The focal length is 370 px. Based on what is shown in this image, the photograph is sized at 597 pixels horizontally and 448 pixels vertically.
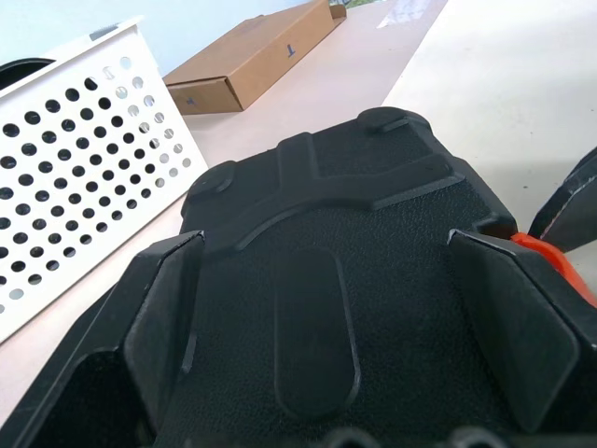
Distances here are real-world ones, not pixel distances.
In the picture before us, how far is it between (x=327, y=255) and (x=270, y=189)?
0.187ft

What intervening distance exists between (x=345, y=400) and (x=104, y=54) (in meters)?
0.272

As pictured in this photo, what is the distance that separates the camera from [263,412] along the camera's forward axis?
8.6 cm

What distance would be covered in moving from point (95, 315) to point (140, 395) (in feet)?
0.052

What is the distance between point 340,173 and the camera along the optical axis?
15.1 cm

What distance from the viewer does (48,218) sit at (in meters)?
0.249

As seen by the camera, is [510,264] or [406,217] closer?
[510,264]

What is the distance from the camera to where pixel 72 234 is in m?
0.262

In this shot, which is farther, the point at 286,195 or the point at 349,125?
the point at 349,125

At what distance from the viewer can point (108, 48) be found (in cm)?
25.2

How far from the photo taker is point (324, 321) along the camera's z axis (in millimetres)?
97

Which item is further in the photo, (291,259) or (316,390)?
(291,259)

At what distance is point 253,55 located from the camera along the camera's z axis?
0.424m

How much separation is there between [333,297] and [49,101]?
0.241 metres

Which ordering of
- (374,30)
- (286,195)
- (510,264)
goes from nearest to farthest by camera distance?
(510,264)
(286,195)
(374,30)

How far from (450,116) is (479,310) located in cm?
20.7

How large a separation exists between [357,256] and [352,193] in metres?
0.031

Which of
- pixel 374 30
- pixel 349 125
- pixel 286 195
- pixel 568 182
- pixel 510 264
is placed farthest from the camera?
pixel 374 30

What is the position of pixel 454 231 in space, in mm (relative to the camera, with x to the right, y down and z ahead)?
(42, 2, 99)

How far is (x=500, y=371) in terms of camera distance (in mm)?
76

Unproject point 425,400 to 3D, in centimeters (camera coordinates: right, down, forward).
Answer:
(2.7, 3.8, 7.8)

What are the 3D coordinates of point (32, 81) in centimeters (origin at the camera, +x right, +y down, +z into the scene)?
(-16.7, -8.9, 22.7)

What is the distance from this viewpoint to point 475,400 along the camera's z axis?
2.97 inches
